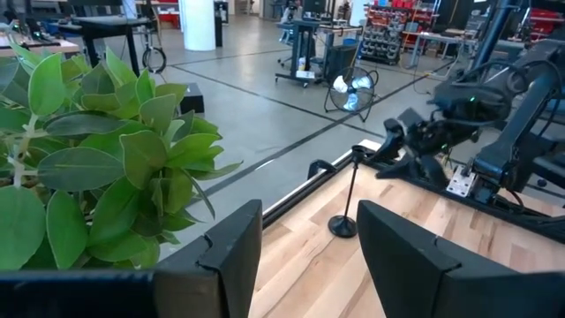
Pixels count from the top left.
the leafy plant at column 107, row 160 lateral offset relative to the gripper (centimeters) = left by 10
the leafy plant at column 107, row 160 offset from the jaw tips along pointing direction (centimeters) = 3
